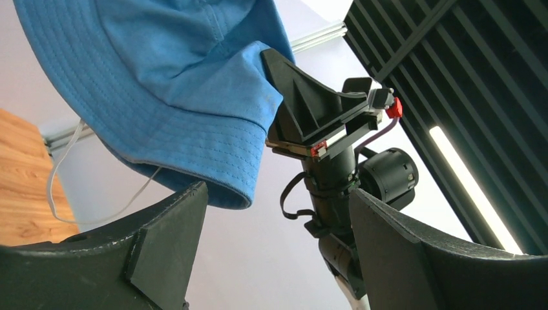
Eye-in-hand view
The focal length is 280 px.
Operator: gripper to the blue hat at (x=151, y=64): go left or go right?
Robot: The blue hat at (x=151, y=64)? left.
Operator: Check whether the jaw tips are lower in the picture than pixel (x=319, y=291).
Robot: No.
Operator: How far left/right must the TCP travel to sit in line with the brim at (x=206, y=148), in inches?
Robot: Roughly 1.7 inches to the left.
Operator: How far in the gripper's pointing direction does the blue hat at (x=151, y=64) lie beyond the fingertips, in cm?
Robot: 8.6 centimetres along the approach axis.
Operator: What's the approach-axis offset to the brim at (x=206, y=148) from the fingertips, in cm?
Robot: The brim at (x=206, y=148): 2.7 centimetres.
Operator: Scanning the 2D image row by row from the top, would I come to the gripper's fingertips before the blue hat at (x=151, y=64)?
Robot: No.
